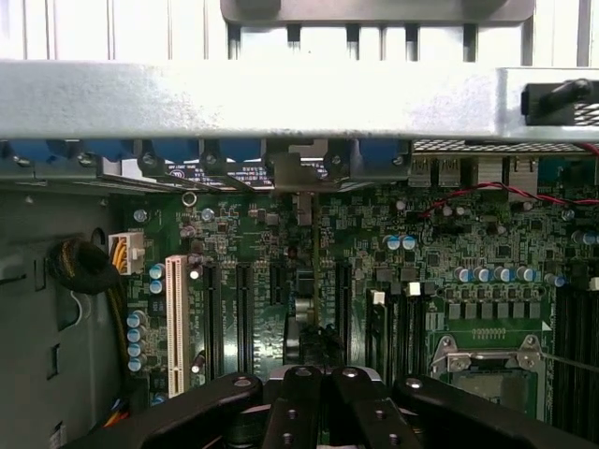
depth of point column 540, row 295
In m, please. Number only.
0.235
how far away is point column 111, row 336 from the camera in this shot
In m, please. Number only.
0.224
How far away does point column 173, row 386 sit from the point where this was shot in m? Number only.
0.219
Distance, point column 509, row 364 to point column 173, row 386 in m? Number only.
0.212
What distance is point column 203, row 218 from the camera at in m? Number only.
0.227
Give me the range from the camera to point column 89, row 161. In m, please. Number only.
0.119
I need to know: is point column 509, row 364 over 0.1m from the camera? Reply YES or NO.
YES
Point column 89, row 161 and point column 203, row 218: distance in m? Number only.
0.110
